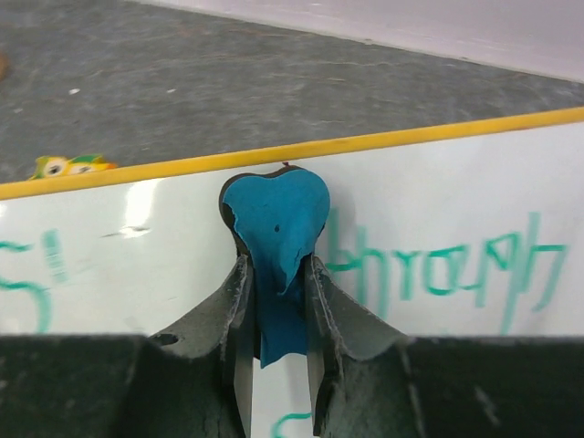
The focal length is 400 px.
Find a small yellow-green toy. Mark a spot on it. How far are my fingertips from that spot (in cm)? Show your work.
Where the fingertips would meet: at (282, 265), depth ≈ 15.0 cm
Small yellow-green toy: at (53, 166), depth ≈ 32.6 cm
Ahead = object depth − fingertip depth = 32.6 − 15.0 = 17.6 cm
Right of the fingertips ≈ -19.2 cm
Down from the fingertips ≈ -6.2 cm
Total distance = √(ahead² + right² + down²) = √(17.6² + (-19.2)² + (-6.2)²) = 26.8 cm
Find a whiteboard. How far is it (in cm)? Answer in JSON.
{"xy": [483, 241], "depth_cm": 17.1}
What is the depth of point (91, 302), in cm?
15.5
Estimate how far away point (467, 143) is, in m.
0.16
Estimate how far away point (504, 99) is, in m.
0.38
